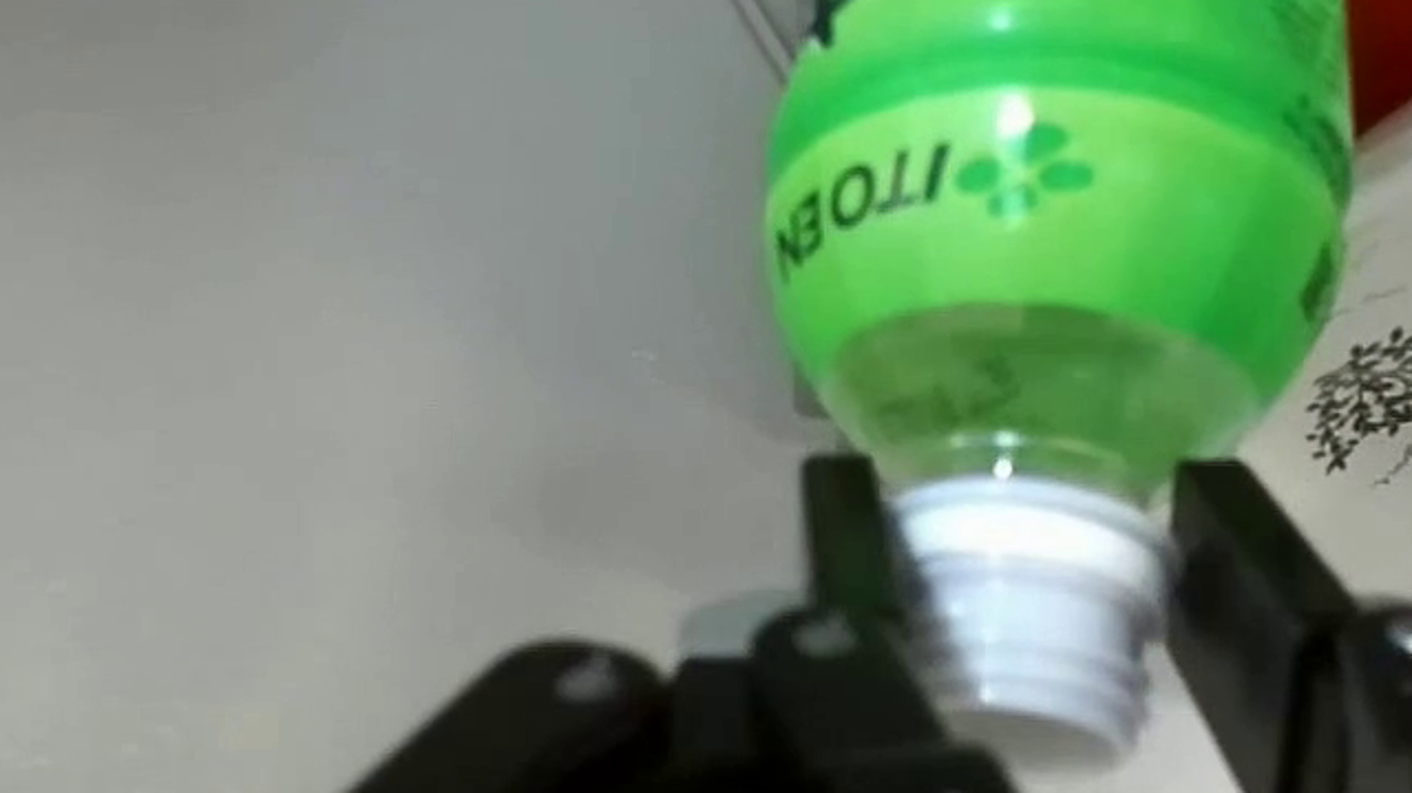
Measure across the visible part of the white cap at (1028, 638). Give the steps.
True span ≈ 2.7 cm
Opposite edges: (1028, 478), (1028, 763)
Span in pixels = 763 - 478 = 285 px
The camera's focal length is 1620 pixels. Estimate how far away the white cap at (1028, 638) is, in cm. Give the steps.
Depth = focal length × true span / span in pixels = 1620 × 2.7 / 285 = 15.3 cm
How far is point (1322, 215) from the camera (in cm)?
17.2
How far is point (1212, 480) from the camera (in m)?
0.159
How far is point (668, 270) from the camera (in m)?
0.722
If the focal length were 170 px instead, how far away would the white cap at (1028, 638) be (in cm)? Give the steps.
Depth = focal length × true span / span in pixels = 170 × 2.7 / 285 = 1.6 cm
